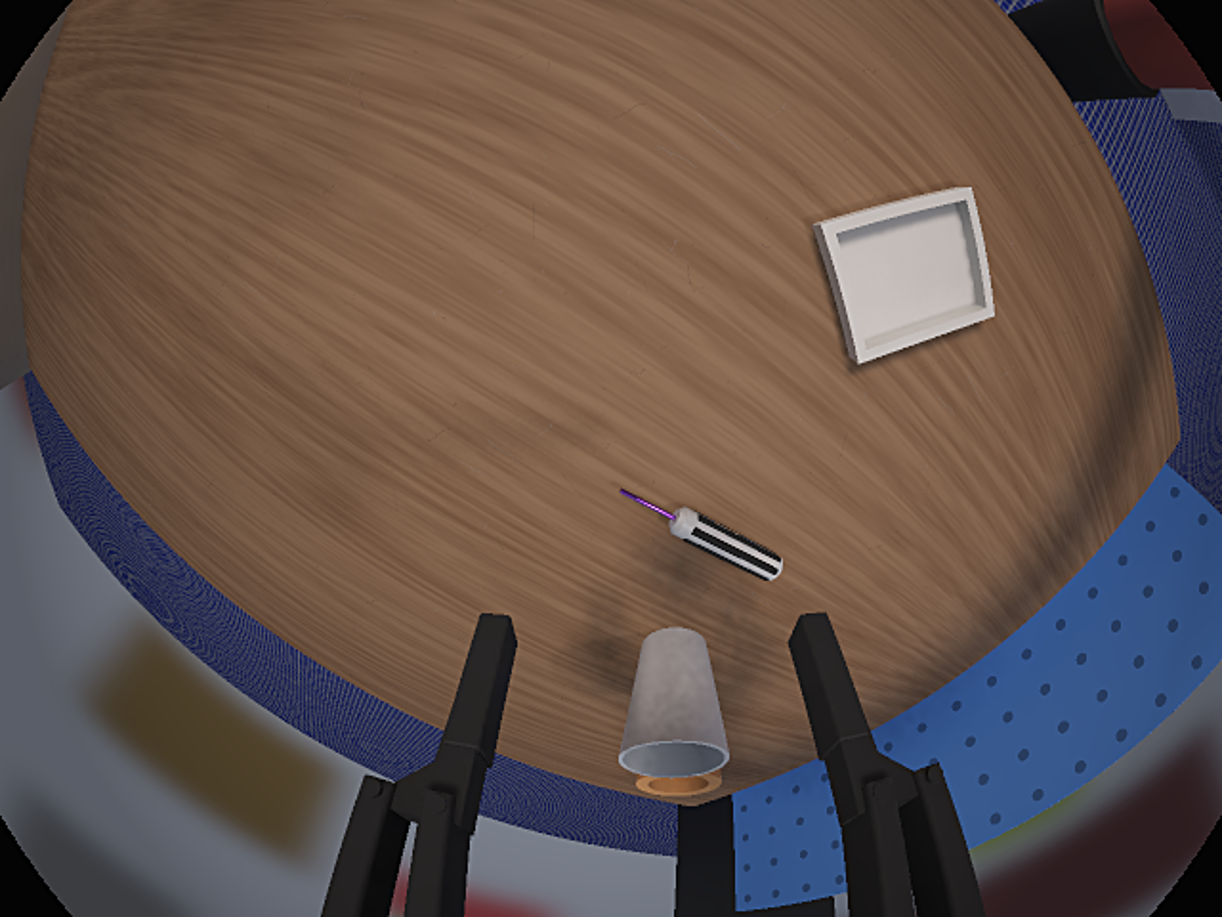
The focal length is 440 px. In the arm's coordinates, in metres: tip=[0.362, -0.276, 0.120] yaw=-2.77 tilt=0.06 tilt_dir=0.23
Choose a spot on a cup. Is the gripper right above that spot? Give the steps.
Cup: at (674, 709)
Spot straight below the gripper: (657, 425)
Error right in the image ≈ 0.021 m
Error up in the image ≈ -0.155 m
Image right, in the arm's axes = (cos(yaw), sin(yaw)) = (cos(-2.77), sin(-2.77)) = (-0.932, -0.363)
Image up, in the arm's axes = (-sin(yaw), cos(yaw)) = (0.363, -0.932)
Move = error right · image right + error up · image up = 0.021 · (-0.932, -0.363) + (-0.155) · (0.363, -0.932) = (-0.076, 0.137) m
Target = tip + move = (0.362, -0.276) + (-0.076, 0.137) = (0.286, -0.139) m
Length of the move = √((-0.076)² + 0.137²) = 0.157 m
Lined up (within 0.02 m)? 0.157 ≥ 0.02, so no
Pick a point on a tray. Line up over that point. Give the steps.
Tray: at (907, 270)
Spot straight below the gripper: (657, 425)
Error right in the image ≈ 0.124 m
Error up in the image ≈ 0.095 m
Image right, in the arm's axes = (cos(yaw), sin(yaw)) = (cos(-2.77), sin(-2.77)) = (-0.932, -0.363)
Image up, in the arm's axes = (-sin(yaw), cos(yaw)) = (0.363, -0.932)
Move = error right · image right + error up · image up = 0.124 · (-0.932, -0.363) + 0.095 · (0.363, -0.932) = (-0.081, -0.134) m
Target = tip + move = (0.362, -0.276) + (-0.081, -0.134) = (0.281, -0.410) m
Length of the move = √((-0.081)² + (-0.134)²) = 0.157 m
Lined up to begin with (within 0.02 m)? 0.157 ≥ 0.02, so no
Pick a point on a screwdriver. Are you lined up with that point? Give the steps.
Screwdriver: at (718, 541)
Spot straight below the gripper: (657, 425)
Error right in the image ≈ 0.038 m
Error up in the image ≈ -0.062 m
Image right, in the arm's axes = (cos(yaw), sin(yaw)) = (cos(-2.77), sin(-2.77)) = (-0.932, -0.363)
Image up, in the arm's axes = (-sin(yaw), cos(yaw)) = (0.363, -0.932)
Move = error right · image right + error up · image up = 0.038 · (-0.932, -0.363) + (-0.062) · (0.363, -0.932) = (-0.058, 0.044) m
Target = tip + move = (0.362, -0.276) + (-0.058, 0.044) = (0.304, -0.232) m
Length of the move = √((-0.058)² + 0.044²) = 0.073 m
Lined up (within 0.02 m)? 0.073 ≥ 0.02, so no
